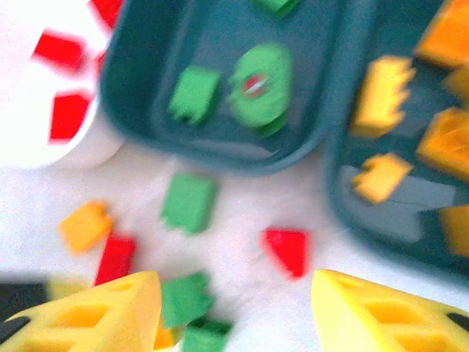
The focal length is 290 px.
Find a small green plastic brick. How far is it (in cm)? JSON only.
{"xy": [194, 97], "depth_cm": 24.2}
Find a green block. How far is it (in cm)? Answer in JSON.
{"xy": [187, 301], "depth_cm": 21.0}
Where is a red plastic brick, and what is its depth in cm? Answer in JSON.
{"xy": [119, 249], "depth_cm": 22.5}
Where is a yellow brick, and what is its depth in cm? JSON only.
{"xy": [385, 171], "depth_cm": 20.4}
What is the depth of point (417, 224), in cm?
20.7
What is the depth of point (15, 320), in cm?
6.3
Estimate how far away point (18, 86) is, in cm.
30.3
